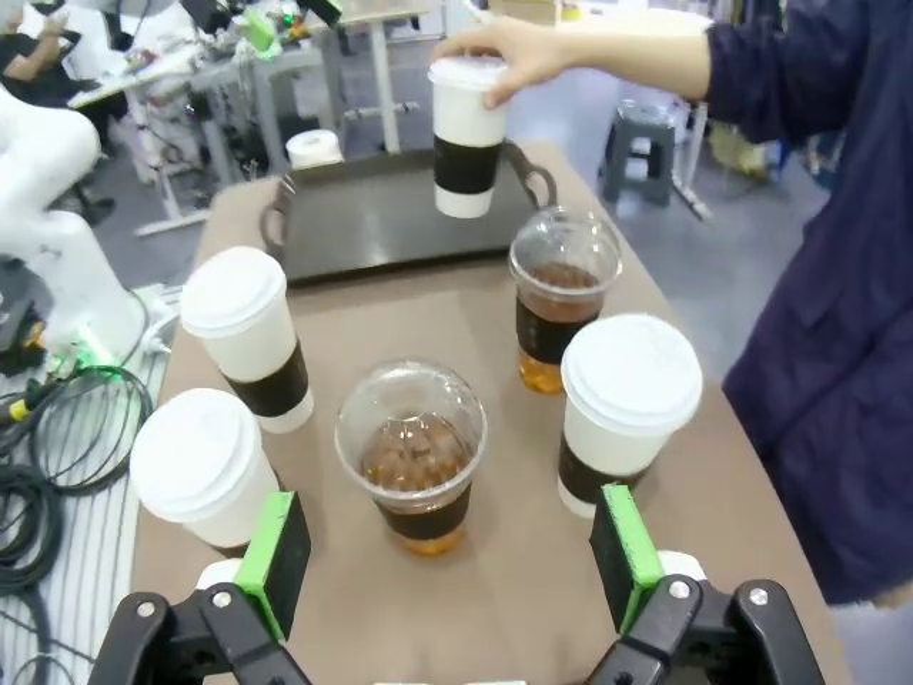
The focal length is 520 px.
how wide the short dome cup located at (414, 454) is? 8.3 cm.
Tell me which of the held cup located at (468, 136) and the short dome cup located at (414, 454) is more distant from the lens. The held cup.
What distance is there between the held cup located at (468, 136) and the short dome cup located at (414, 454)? 34.2 cm.
